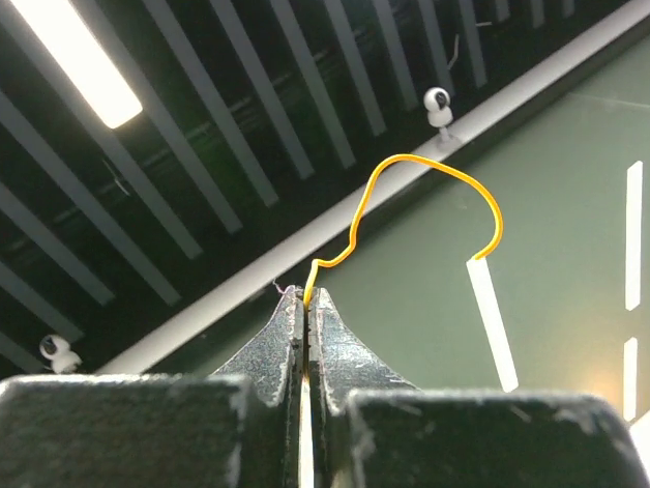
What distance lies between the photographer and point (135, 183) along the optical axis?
4.244ft

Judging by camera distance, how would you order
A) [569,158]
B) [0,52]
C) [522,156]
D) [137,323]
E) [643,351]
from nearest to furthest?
1. [643,351]
2. [0,52]
3. [569,158]
4. [522,156]
5. [137,323]

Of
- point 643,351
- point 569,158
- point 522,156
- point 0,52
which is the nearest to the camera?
point 643,351

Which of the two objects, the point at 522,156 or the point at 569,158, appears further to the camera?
the point at 522,156

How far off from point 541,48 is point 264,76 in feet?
3.401

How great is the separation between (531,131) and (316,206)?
2.416ft

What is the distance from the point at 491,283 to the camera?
1122mm

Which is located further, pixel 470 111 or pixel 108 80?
pixel 470 111

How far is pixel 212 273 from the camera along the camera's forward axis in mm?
1525

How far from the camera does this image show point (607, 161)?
1211 mm

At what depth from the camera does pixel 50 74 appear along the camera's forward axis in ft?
3.509

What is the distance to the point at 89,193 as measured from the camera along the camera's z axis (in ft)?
4.143

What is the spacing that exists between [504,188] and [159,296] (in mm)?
1163

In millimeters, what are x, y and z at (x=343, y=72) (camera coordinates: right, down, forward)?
(56, -551, 1435)

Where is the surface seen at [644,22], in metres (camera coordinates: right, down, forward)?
(1.086, -0.754, 1.547)

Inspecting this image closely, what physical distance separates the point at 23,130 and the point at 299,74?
0.769m

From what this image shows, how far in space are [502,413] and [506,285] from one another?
1145mm

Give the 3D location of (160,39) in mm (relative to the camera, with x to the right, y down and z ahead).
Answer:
(-436, -540, 1162)

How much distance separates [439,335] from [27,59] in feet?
4.009

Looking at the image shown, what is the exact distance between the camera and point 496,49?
1677 mm

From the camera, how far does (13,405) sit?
1.31 inches

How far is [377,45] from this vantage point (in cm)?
144.9

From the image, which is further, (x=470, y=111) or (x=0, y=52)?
(x=470, y=111)
